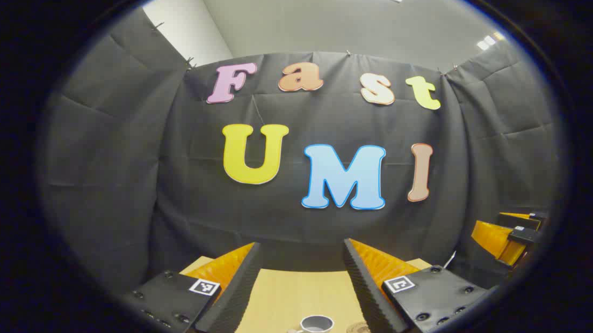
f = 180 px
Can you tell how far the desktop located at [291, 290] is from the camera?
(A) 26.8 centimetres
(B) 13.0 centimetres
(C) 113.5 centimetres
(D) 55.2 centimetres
D

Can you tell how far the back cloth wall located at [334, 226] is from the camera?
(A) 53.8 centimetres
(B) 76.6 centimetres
B

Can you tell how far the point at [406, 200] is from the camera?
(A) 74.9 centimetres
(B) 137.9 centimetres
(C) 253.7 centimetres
A

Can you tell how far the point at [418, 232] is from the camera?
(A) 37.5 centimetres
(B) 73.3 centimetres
B

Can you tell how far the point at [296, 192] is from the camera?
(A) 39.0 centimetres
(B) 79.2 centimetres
B

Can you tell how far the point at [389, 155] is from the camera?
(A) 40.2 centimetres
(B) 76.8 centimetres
B

